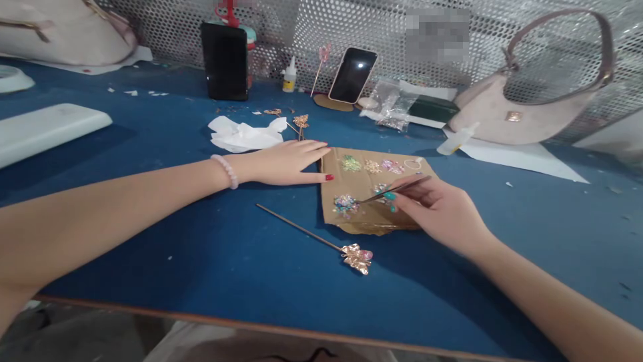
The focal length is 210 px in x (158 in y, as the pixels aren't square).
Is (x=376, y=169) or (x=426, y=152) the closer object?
(x=376, y=169)

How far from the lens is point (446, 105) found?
0.502 meters

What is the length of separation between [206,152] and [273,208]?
153mm

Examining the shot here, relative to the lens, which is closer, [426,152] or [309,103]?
[426,152]

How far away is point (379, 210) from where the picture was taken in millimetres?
280

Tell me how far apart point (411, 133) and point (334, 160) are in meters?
0.254

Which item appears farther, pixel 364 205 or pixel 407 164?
pixel 407 164

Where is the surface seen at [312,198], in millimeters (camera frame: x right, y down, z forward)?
(-12, 28, 274)

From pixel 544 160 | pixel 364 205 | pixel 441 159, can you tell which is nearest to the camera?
pixel 364 205

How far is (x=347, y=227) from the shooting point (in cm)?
24.5

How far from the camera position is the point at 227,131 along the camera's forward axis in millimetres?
302

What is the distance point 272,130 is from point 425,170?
0.276 metres

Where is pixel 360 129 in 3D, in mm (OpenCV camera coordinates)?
(83, -147, 436)

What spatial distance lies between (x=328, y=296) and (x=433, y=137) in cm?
47.3

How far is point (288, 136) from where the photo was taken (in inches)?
14.35

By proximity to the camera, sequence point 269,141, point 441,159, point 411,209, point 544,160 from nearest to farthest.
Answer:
point 411,209, point 269,141, point 441,159, point 544,160

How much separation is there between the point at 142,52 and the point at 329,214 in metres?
0.688

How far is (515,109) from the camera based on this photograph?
47.6 centimetres

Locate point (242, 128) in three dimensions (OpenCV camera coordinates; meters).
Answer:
(-0.117, -0.104, 0.293)

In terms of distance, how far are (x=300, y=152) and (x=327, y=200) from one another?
0.097 metres

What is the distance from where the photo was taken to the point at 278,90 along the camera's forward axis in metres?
0.492

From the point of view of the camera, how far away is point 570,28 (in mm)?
391

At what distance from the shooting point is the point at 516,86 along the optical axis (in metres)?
0.506
